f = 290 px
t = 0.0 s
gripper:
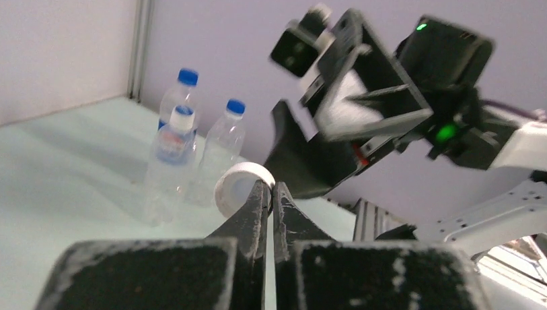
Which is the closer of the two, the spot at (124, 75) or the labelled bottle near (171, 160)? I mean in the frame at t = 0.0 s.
Going with the labelled bottle near (171, 160).
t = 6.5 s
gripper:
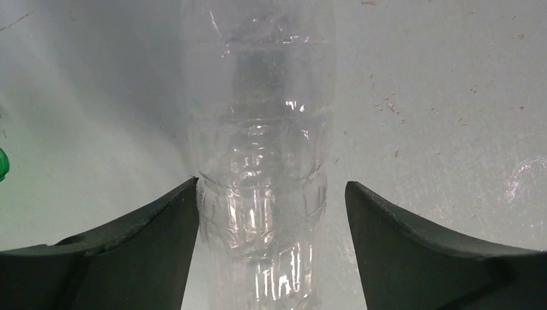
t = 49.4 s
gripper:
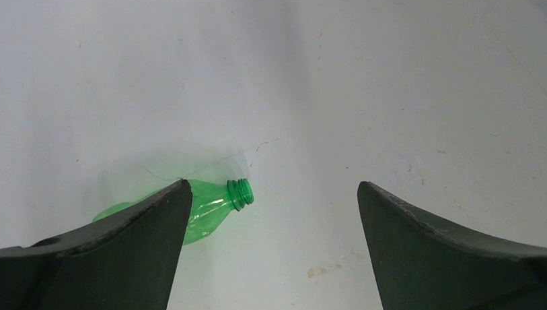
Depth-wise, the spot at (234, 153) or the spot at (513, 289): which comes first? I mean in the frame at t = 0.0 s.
The spot at (234, 153), it seems.
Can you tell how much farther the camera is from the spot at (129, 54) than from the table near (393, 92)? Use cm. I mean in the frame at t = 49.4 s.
7.0 cm farther.
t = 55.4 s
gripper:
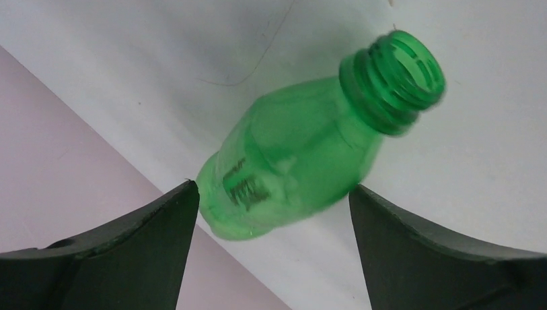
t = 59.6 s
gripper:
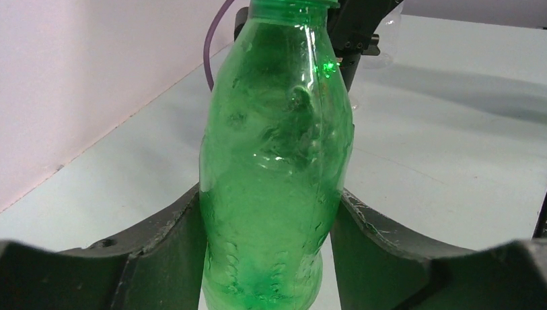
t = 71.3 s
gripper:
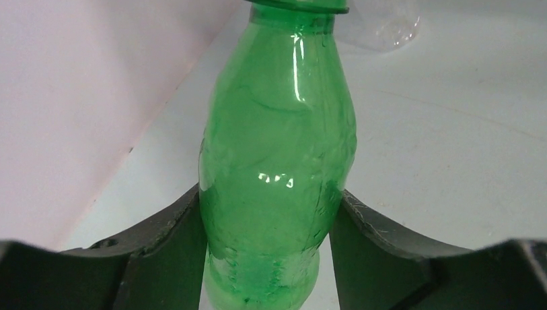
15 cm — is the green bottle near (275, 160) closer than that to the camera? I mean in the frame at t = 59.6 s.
yep
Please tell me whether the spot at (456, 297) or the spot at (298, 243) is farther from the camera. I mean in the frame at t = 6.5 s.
The spot at (298, 243) is further.
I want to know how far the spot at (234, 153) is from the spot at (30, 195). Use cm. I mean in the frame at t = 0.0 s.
About 32.1 cm.
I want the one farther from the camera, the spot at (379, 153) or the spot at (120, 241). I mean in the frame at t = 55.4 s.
That would be the spot at (379, 153).
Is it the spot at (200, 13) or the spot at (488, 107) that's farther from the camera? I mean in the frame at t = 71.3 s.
The spot at (200, 13) is deeper.
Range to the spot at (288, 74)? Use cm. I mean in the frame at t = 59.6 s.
Estimated at 8.2 cm.
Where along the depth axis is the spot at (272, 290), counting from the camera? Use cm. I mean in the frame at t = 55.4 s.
Close to 40.3 cm.
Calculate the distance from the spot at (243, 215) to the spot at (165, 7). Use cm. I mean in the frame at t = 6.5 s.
Just about 11.9 cm.
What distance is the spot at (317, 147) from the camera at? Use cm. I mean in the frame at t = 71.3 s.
8.8 cm from the camera.
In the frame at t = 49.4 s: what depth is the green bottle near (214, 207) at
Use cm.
27.3 cm from the camera.
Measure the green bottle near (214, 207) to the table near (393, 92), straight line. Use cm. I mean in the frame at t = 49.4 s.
roughly 22.4 cm
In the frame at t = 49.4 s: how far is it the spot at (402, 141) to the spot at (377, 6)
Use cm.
Approximately 16.7 cm.
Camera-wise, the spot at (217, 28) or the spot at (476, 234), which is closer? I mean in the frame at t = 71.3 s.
Should be the spot at (476, 234).
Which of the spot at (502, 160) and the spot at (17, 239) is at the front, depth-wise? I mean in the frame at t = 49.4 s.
The spot at (502, 160) is closer to the camera.
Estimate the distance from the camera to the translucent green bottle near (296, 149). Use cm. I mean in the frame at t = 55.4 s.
Close to 10.8 cm.
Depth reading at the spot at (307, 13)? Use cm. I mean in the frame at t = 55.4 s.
12.5 cm or so.
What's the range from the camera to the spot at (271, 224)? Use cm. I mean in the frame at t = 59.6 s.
Maybe 9.6 cm.
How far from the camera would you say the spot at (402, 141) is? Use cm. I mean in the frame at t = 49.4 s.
It's about 30.1 cm away.
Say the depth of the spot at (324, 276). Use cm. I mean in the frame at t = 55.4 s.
Somewhere near 28.8 cm.
